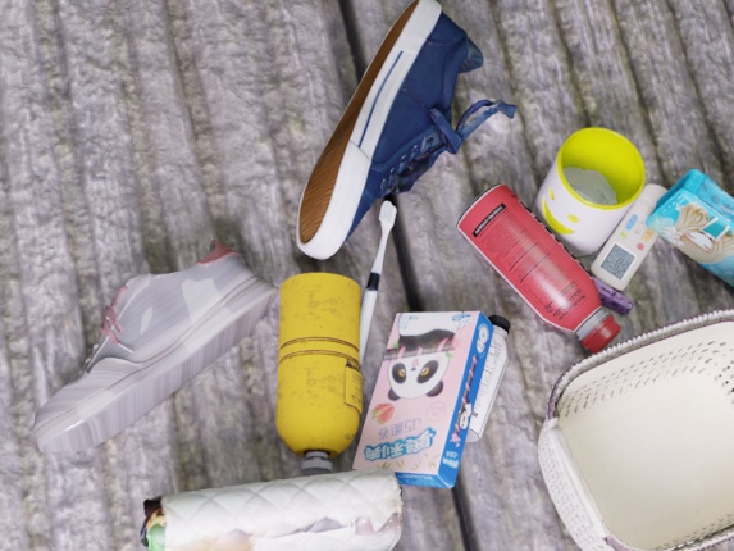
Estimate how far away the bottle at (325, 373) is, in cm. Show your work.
Endpoints: (320, 272), (318, 472)
True span ≈ 16.9 cm
Span in pixels = √((320 - 318)² + (472 - 272)²) = 200 px
Focal length ≈ 1180 px
Distance = focal length · true span / span in pixels = 1180 · 16.9 / 200 = 99.7 cm
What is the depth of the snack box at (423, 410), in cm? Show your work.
Endpoints: (446, 312), (403, 484)
True span ≈ 15.2 cm
Span in pixels = √((446 - 403)² + (484 - 312)²) = 177 px
Distance = focal length · true span / span in pixels = 1180 · 15.2 / 177 = 101.3 cm
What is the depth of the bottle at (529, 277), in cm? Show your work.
Endpoints: (476, 201), (608, 344)
True span ≈ 17.9 cm
Span in pixels = √((608 - 476)² + (344 - 201)²) = 195 px
Distance = focal length · true span / span in pixels = 1180 · 17.9 / 195 = 108.3 cm
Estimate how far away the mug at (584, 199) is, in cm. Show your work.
Endpoints: (624, 136), (555, 234)
True span ≈ 11.1 cm
Span in pixels = √((624 - 555)² + (234 - 136)²) = 120 px
Distance = focal length · true span / span in pixels = 1180 · 11.1 / 120 = 109.2 cm
